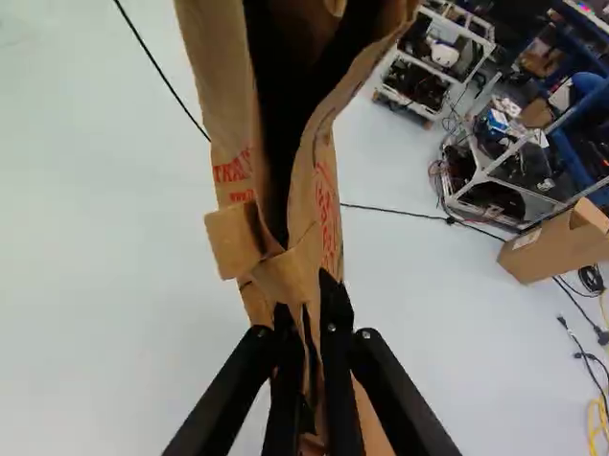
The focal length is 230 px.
Prompt: Report the depth value at the surface at (526, 167).
Response: It's about 119.9 cm away.

Prompt: How far does the surface at (413, 132) sit from the surface at (120, 173)?
Response: Roughly 186.7 cm in a straight line.

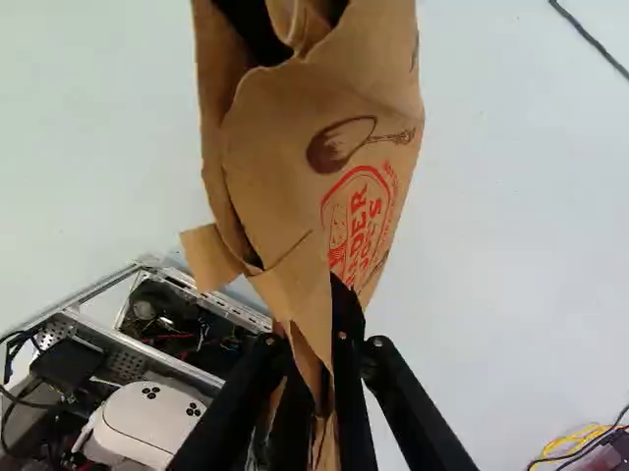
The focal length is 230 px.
Prompt: Report the depth value at the surface at (493, 243).
Response: It's about 71.6 cm away.

Prompt: How far does the surface at (567, 407) sit from the surface at (500, 266)?
Response: Roughly 80.5 cm in a straight line.

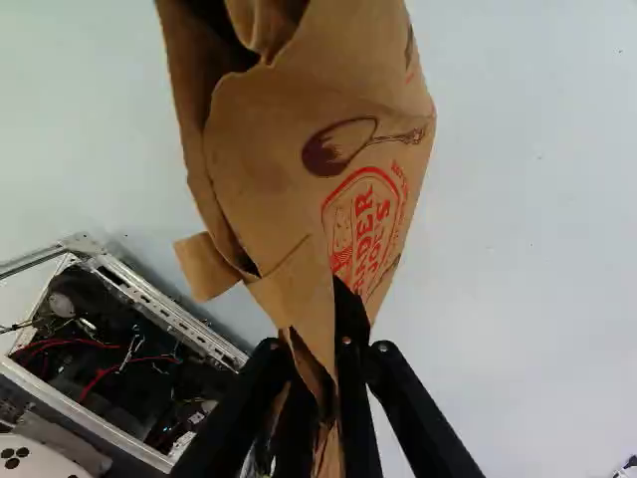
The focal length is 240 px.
Prompt: Report the depth value at the surface at (64, 62).
Response: It's about 42.8 cm away.

Prompt: How far does the surface at (122, 122) sit from the surface at (498, 257)?
Response: Roughly 86.1 cm in a straight line.

